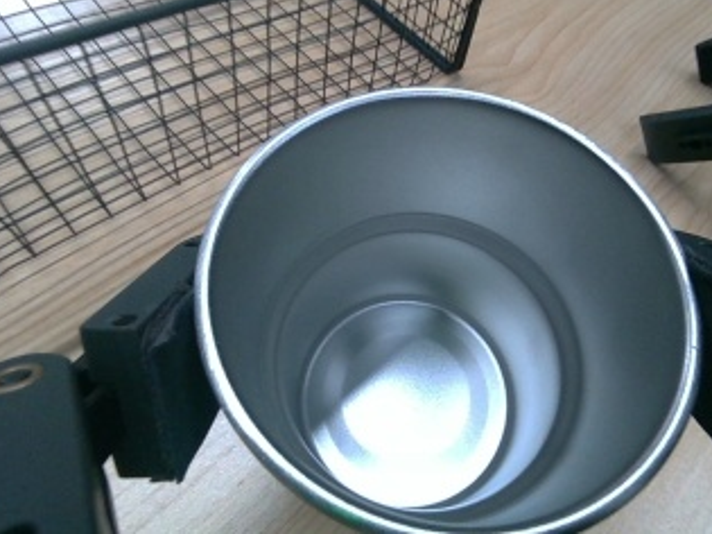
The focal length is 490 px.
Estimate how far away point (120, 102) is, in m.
0.213
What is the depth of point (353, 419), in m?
0.113
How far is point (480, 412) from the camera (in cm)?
11.6
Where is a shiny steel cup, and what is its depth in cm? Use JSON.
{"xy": [448, 313], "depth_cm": 12.4}
